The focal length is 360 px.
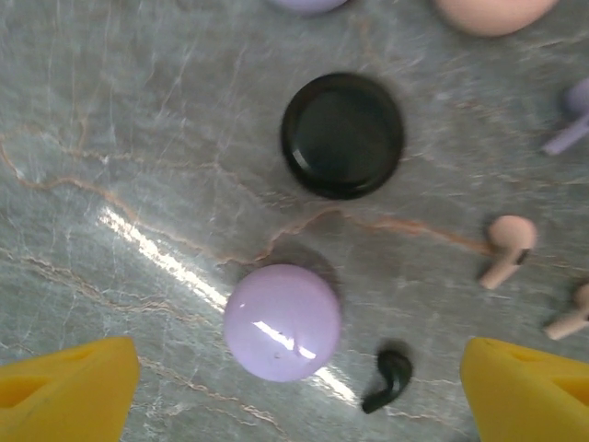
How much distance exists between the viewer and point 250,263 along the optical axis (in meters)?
0.161

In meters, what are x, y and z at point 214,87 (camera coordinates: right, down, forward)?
(-0.036, -0.055, 0.153)

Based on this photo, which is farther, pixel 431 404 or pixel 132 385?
pixel 431 404

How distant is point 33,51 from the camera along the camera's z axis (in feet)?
0.504

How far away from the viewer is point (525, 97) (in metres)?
0.149

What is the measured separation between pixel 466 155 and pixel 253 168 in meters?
0.091

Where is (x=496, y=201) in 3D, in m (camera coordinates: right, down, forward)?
(0.086, -0.007, 0.154)

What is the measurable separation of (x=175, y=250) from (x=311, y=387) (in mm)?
89

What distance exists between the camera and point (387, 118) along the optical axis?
13.8 centimetres

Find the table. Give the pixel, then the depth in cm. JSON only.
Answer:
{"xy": [138, 184], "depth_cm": 15.9}

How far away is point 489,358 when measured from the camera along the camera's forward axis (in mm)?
81

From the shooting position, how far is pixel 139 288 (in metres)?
0.164

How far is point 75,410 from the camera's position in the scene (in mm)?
69

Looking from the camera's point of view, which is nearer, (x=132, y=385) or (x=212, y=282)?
(x=132, y=385)

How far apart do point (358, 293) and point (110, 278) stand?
113 mm

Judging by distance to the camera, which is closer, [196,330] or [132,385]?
[132,385]

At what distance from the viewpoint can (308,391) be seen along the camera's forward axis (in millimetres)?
167

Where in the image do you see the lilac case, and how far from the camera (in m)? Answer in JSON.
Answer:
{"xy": [282, 322], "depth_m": 0.144}

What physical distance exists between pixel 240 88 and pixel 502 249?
0.428 feet
